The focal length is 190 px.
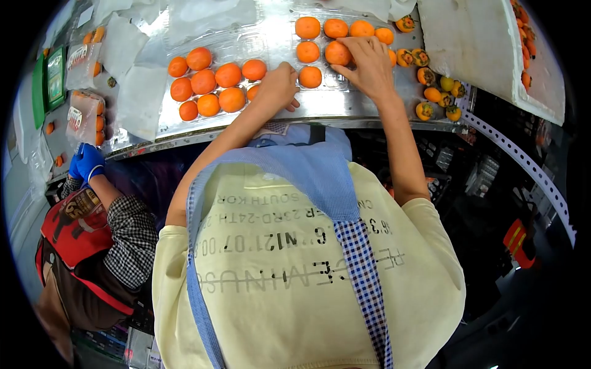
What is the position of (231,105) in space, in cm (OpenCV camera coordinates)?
(-11.9, -15.1, 33.5)

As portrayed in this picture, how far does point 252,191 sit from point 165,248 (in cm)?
15.1

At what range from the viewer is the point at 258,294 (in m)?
0.127

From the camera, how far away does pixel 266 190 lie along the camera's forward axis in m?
0.192

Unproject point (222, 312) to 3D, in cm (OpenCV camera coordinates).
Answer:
(-5.5, 10.3, 11.7)

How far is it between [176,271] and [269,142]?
0.231 m

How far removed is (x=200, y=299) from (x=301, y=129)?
29.8 centimetres

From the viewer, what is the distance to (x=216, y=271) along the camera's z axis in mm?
135

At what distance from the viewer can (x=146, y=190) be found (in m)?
0.435

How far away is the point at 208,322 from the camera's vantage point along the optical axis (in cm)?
11.8

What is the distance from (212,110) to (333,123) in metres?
0.256

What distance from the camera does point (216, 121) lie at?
0.385m

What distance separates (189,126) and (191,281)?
0.358 meters

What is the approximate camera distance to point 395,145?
296 mm

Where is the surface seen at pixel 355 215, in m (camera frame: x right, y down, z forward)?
(0.056, 0.029, 0.162)

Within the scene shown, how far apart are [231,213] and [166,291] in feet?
0.392

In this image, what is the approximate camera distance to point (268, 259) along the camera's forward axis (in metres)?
0.144

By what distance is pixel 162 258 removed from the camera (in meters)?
0.190
